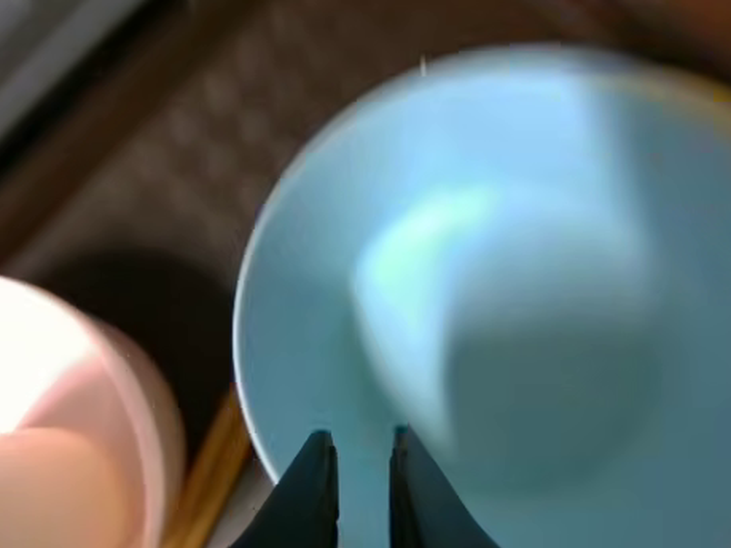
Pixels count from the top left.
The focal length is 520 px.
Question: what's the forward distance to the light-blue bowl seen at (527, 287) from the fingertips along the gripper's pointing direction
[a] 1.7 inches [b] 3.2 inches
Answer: b

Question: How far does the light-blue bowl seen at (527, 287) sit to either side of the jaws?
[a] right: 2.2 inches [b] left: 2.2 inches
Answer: a

